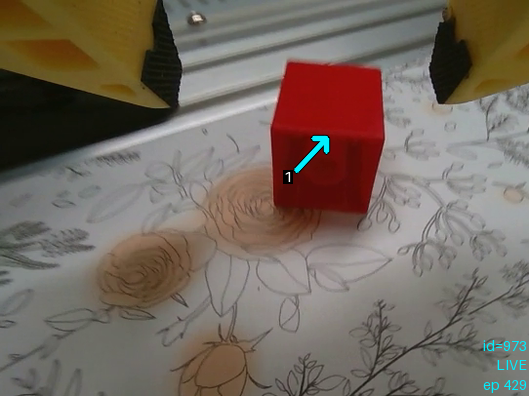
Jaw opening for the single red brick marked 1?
32 mm.
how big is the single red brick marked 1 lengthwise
47 mm.
